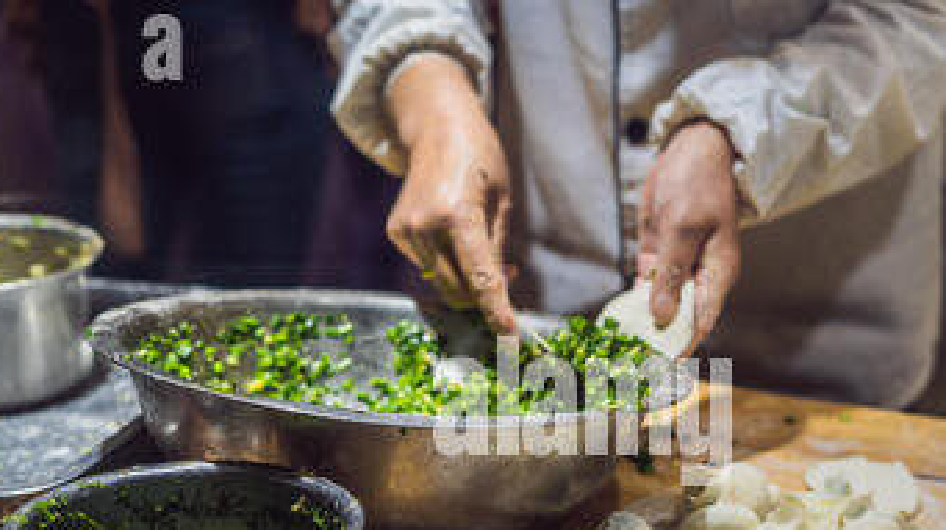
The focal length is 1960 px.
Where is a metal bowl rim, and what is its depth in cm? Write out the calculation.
Location: (317, 412)
Endpoints: (90, 328), (683, 400)
Size in pixels = √((683 − 90)² + (400 − 328)²) = 597 px
True size ≈ 36.1 cm
Depth = focal length × true size / size in pixels = 1960 × 36.1 / 597 = 118.5 cm
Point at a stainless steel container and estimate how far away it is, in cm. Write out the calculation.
Location: (359, 437)
Endpoints: (92, 342), (592, 492)
Size in pixels = √((592 − 92)² + (492 − 342)²) = 522 px
True size ≈ 30.1 cm
Depth = focal length × true size / size in pixels = 1960 × 30.1 / 522 = 113.0 cm
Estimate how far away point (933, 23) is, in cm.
139.7
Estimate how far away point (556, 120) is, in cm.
150.9
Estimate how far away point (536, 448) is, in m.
1.13
